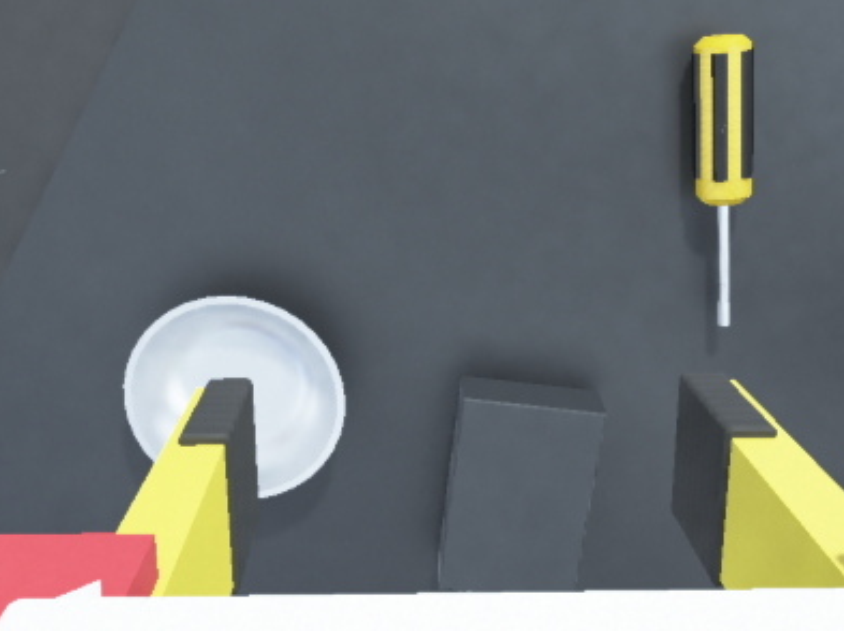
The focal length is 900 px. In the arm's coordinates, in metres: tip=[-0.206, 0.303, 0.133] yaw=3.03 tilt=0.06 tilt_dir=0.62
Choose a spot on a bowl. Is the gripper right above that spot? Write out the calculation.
Bowl: pixel (256, 353)
Going straight down, the gripper lands at: (448, 166)
Gap right in the image ≈ -0.080 m
Gap up in the image ≈ -0.077 m
Image right, in the arm's axes = (cos(yaw), sin(yaw)) = (cos(3.03), sin(3.03)) = (-0.994, 0.111)
Image up, in the arm's axes = (-sin(yaw), cos(yaw)) = (-0.111, -0.994)
Move = gap right × image right + gap up × image up = -0.080 × (-0.994, 0.111) + (-0.077) × (-0.111, -0.994) = (0.088, 0.068) m
Goal = tip + move = (-0.206, 0.303) + (0.088, 0.068) = (-0.118, 0.371) m
Distance to move = √(0.088² + 0.068²) = 0.111 m
Lined up (within 0.02 m)? 0.111 ≥ 0.02, so no
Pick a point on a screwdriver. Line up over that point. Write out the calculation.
Screwdriver: pixel (722, 138)
Going straight down, the gripper lands at: (448, 166)
Gap right in the image ≈ 0.099 m
Gap up in the image ≈ 0.013 m
Image right, in the arm's axes = (cos(yaw), sin(yaw)) = (cos(3.03), sin(3.03)) = (-0.994, 0.111)
Image up, in the arm's axes = (-sin(yaw), cos(yaw)) = (-0.111, -0.994)
Move = gap right × image right + gap up × image up = 0.099 × (-0.994, 0.111) + 0.013 × (-0.111, -0.994) = (-0.100, -0.002) m
Goal = tip + move = (-0.206, 0.303) + (-0.100, -0.002) = (-0.306, 0.301) m
Distance to move = √((-0.100)² + (-0.002)²) = 0.100 m
Already lined up (within 0.02 m)? 0.100 ≥ 0.02, so no
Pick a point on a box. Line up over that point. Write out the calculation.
Box: pixel (518, 486)
Going straight down, the gripper lands at: (448, 166)
Gap right in the image ≈ 0.028 m
Gap up in the image ≈ -0.128 m
Image right, in the arm's axes = (cos(yaw), sin(yaw)) = (cos(3.03), sin(3.03)) = (-0.994, 0.111)
Image up, in the arm's axes = (-sin(yaw), cos(yaw)) = (-0.111, -0.994)
Move = gap right × image right + gap up × image up = 0.028 × (-0.994, 0.111) + (-0.128) × (-0.111, -0.994) = (-0.014, 0.130) m
Goal = tip + move = (-0.206, 0.303) + (-0.014, 0.130) = (-0.220, 0.433) m
Distance to move = √((-0.014)² + 0.130²) = 0.131 m
Already lined up (within 0.02 m)? 0.131 ≥ 0.02, so no
